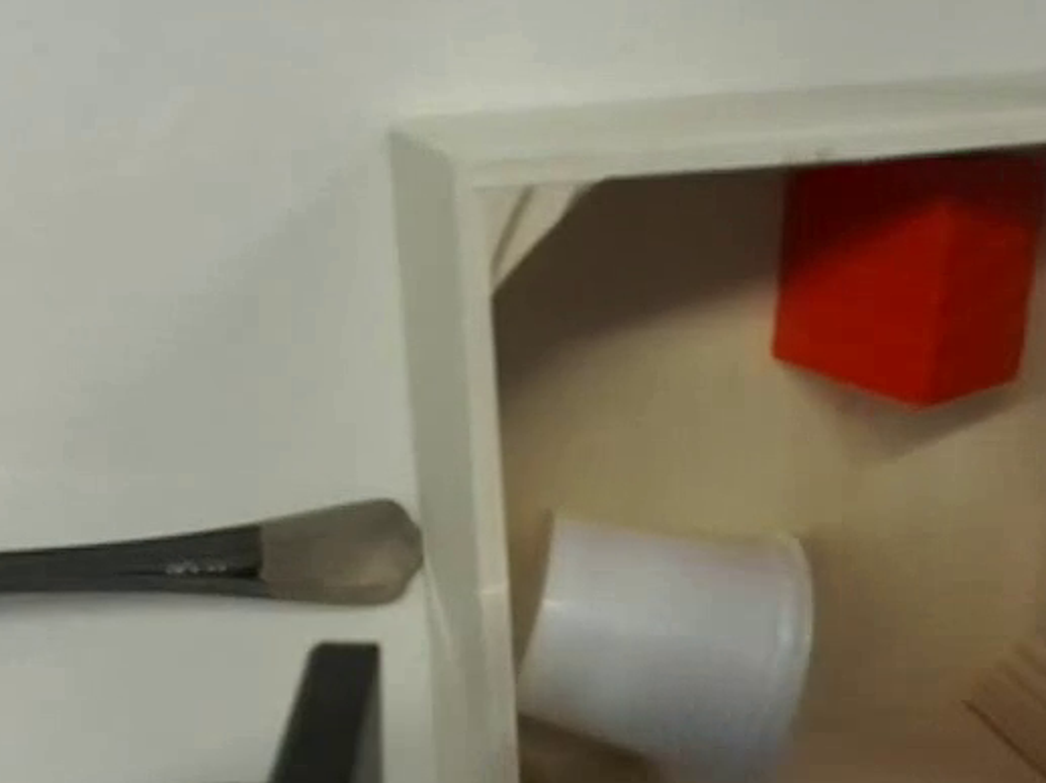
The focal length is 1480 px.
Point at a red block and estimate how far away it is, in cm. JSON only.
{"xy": [913, 231], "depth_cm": 24.5}
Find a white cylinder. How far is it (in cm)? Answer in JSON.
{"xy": [670, 636], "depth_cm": 24.0}
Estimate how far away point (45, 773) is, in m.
0.281
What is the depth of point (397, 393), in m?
0.271
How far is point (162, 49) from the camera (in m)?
0.245
